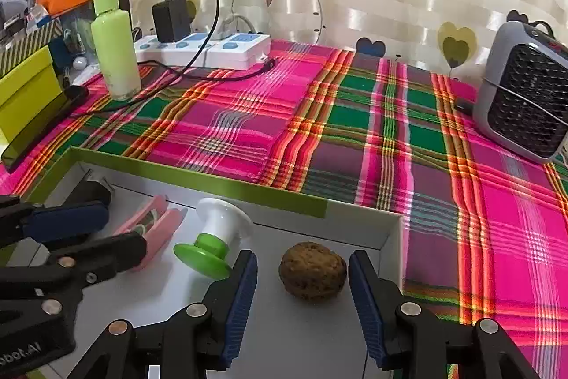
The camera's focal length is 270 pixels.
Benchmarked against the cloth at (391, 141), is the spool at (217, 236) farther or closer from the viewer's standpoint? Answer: closer
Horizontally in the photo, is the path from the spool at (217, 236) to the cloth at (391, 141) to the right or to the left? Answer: right
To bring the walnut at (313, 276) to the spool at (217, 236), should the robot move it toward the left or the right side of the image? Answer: left
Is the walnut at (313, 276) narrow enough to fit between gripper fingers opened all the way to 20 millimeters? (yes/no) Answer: no
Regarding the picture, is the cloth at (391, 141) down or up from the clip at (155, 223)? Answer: up
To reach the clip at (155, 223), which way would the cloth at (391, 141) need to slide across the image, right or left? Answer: left
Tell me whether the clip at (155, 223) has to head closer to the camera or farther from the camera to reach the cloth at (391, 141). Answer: farther
